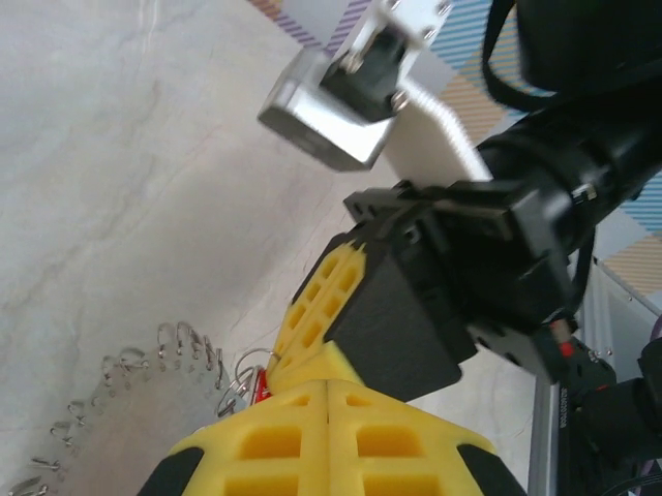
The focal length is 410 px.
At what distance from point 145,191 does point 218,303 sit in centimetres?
10.3

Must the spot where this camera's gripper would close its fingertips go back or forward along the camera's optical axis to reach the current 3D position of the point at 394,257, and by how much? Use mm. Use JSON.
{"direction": "forward", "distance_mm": 43}

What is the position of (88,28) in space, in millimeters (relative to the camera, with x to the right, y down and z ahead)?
(-218, -204, 370)

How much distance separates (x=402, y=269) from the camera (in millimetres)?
137

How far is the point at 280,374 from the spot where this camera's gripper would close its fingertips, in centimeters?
5.8

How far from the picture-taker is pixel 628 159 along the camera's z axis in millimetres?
156

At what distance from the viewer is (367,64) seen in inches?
4.79

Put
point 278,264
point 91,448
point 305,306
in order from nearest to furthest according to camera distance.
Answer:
1. point 305,306
2. point 91,448
3. point 278,264

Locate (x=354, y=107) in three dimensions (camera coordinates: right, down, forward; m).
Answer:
(0.009, -0.045, 0.130)

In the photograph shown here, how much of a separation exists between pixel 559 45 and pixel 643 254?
58.2 cm

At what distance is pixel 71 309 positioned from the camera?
23.5 cm

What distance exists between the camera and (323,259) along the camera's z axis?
174mm

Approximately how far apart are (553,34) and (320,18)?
52.4 cm

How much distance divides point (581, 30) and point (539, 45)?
14 mm

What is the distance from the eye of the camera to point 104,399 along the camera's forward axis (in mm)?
218

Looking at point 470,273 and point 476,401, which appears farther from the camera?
point 476,401

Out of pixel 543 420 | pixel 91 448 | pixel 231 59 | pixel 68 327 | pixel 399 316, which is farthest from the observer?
pixel 231 59

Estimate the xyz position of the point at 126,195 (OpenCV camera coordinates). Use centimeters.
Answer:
(-14.4, -3.9, 29.3)

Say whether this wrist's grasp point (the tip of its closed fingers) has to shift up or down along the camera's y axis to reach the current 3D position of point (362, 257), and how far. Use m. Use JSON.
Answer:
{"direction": "up", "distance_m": 0.032}

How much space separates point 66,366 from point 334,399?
0.20 meters

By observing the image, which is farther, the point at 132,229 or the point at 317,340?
the point at 132,229

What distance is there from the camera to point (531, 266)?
0.12m

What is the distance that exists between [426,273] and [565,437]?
12.51 inches

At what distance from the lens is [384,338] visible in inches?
5.41

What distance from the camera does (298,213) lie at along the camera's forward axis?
1.199 ft

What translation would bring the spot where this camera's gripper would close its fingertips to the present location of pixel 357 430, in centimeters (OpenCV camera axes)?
(0.5, -0.4, -2.4)
